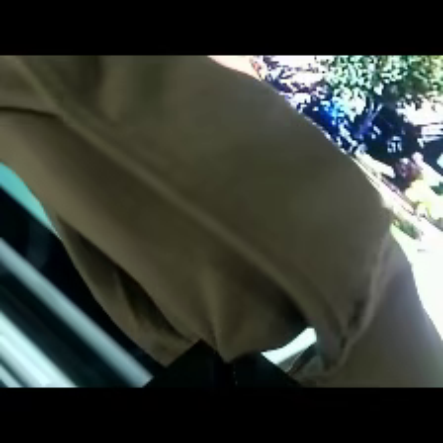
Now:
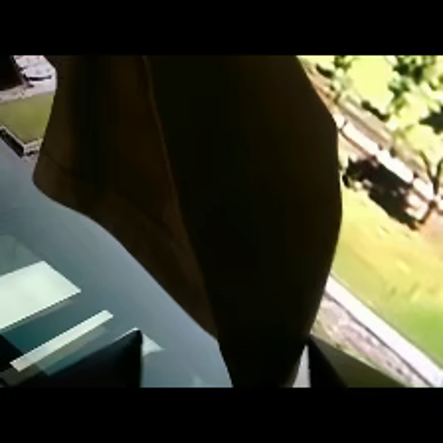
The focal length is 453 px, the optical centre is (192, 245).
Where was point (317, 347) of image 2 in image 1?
on the gripper
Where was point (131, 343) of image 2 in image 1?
on the gripper
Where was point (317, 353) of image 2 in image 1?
on the gripper
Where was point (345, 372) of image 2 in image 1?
on the gripper
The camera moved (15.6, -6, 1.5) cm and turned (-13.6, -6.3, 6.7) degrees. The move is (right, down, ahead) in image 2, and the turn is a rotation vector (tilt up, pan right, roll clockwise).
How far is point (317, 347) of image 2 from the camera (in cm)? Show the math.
Match in image 1: it moves with the camera, so can't triangulate
Depth ≈ 17.5 cm
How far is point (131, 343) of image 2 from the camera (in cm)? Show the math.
Match in image 1: it moves with the camera, so can't triangulate
Depth ≈ 17.9 cm
